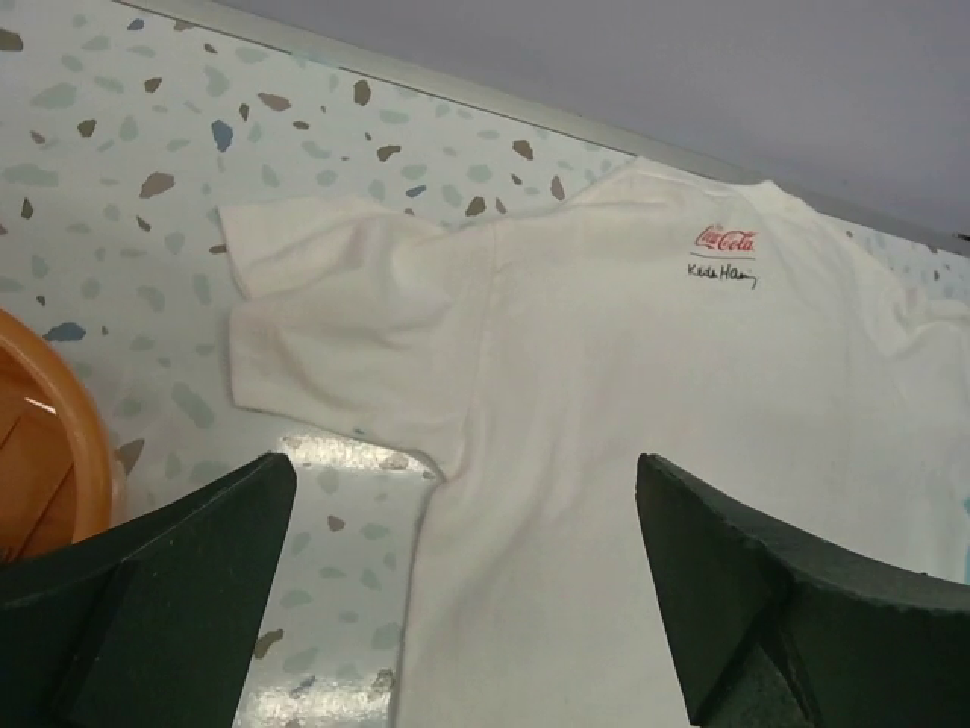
Question: Measure the width of the sleeve at (355, 329) from the image.
Answer: 159 mm

Question: So which is further, the cloth at (682, 317) or the sleeve at (355, 329)?
Answer: the cloth

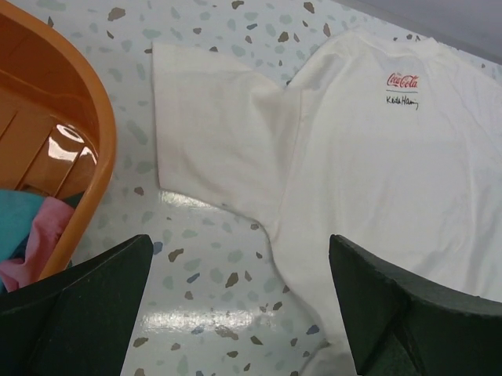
Question: So which is further, the sleeve at (227, 121) or the cloth at (377, 149)?
Answer: the cloth

